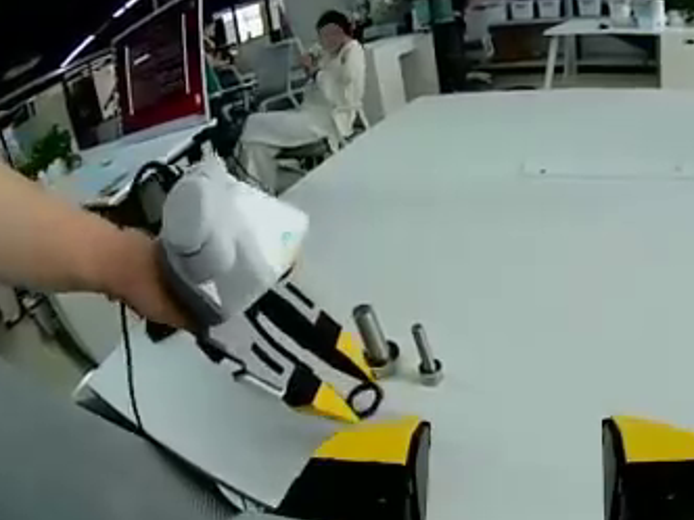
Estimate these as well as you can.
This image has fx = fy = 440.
**How far does the camera sit from the spot at column 465, row 134?
(A) 44 cm
(B) 89 cm**
B

**what is distance of the spot at column 251, row 172 to the camera
(A) 1241 cm
(B) 571 cm
(C) 2699 cm
(D) 263 cm**
D

**In terms of depth, which comes first from the camera: the spot at column 509, row 40 or the spot at column 577, row 24?
(A) the spot at column 509, row 40
(B) the spot at column 577, row 24**
B

